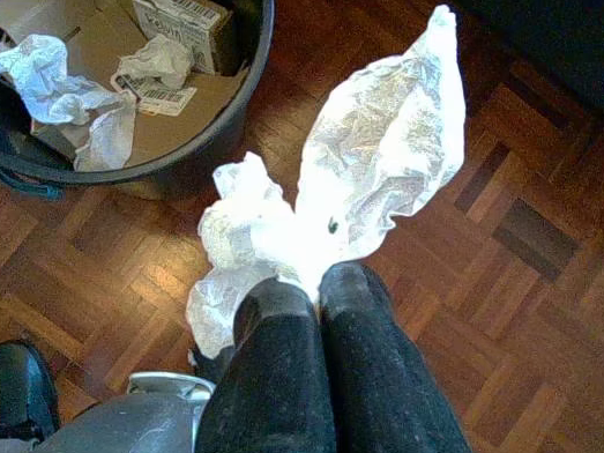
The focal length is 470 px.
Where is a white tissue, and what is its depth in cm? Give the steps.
Pixel: (163, 58)
Opposite edges: (136, 53), (190, 68)
Size in the image = √((190 − 136)² + (68 − 53)²) = 56 px
Actual size ≈ 5.8 cm
Distance = focal length × actual size ÷ size in the image = 470 × 5.8 ÷ 56 = 48.7 cm
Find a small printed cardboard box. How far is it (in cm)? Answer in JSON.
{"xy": [89, 20], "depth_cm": 48.9}
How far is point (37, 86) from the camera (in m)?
0.443
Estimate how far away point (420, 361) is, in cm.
6.8
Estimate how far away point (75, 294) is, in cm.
62.6
